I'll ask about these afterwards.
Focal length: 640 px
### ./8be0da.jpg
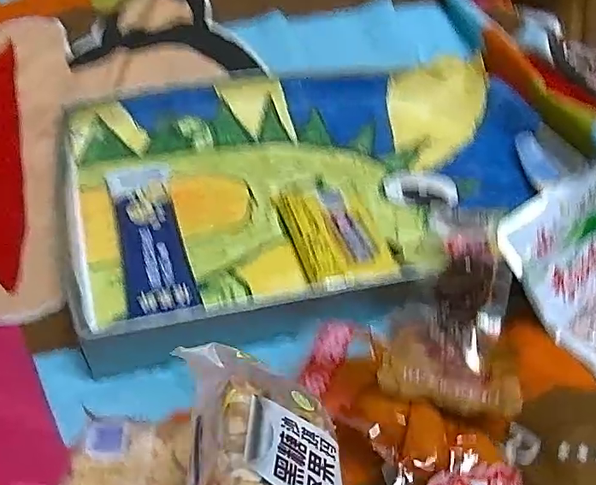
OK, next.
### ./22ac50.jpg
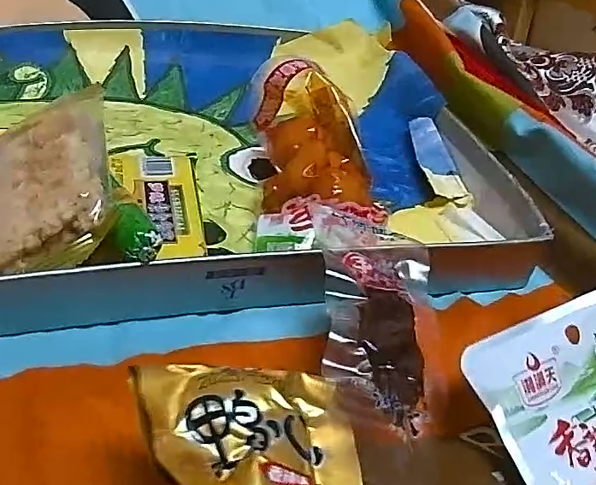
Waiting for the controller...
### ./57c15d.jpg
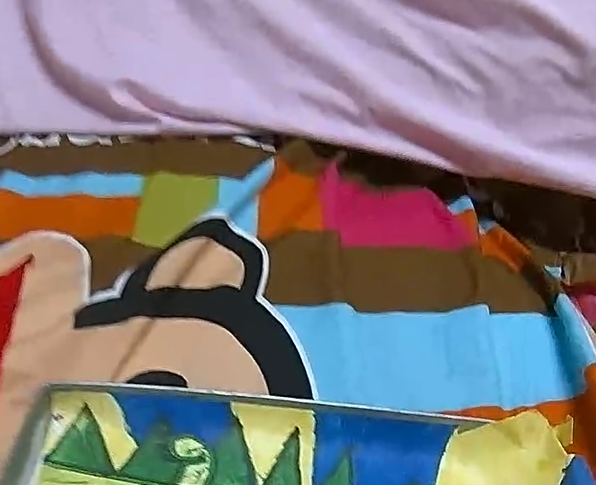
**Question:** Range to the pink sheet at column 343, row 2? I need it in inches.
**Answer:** About 24.0 inches.

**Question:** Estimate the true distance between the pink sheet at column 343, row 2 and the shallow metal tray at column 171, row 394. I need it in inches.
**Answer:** About 16.7 inches.

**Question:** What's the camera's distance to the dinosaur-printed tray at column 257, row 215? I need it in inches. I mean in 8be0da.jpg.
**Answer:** About 16.3 inches.

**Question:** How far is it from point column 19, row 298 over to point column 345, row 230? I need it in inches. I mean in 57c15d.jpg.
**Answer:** About 10.4 inches.

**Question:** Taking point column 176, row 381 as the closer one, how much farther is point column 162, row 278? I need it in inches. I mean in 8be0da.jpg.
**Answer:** About 2.0 inches.

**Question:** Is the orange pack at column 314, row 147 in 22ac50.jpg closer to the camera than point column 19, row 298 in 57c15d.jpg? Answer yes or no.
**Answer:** Yes.

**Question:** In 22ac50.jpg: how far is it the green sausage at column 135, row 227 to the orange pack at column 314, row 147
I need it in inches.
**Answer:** About 4.8 inches.

